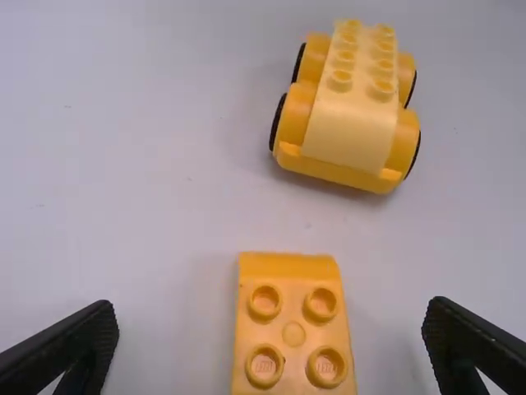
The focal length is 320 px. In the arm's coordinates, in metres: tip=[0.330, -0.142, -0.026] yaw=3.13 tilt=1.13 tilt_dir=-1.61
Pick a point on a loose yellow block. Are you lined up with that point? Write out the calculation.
Loose yellow block: pixel (292, 358)
Where the gripper would land if lowered vertically: (271, 317)
Gap right in the picture ≈ 0.005 m
Gap up in the picture ≈ -0.013 m
Picture right, in the arm's axes = (cos(yaw), sin(yaw)) = (cos(3.13), sin(3.13)) = (-1.000, 0.012)
Picture up, in the arm's axes = (-sin(yaw), cos(yaw)) = (-0.012, -1.000)
Move = gap right × picture right + gap up × picture up = 0.005 × (-1.000, 0.012) + (-0.013) × (-0.012, -1.000) = (-0.005, 0.013) m
Goal = tip + move = (0.330, -0.142) + (-0.005, 0.013) = (0.325, -0.129) m
Length of the move = √((-0.005)² + 0.013²) = 0.014 m
Lined up (within 0.02 m)? 0.014 < 0.02, so yes
